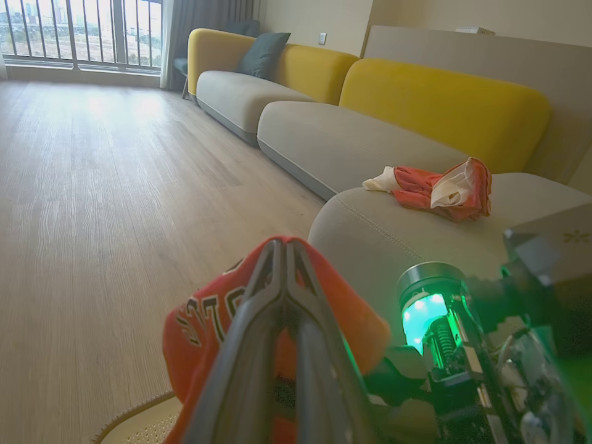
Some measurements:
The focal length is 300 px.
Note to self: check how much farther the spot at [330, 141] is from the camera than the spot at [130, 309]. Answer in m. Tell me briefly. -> Approximately 0.56 meters.
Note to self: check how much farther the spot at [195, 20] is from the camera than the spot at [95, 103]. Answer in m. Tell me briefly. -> Approximately 0.84 meters.
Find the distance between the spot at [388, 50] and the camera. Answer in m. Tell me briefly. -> About 2.17 meters.
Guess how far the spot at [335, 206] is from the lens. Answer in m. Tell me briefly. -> 0.73 meters, roughly.
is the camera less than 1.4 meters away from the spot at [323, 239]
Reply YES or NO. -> YES
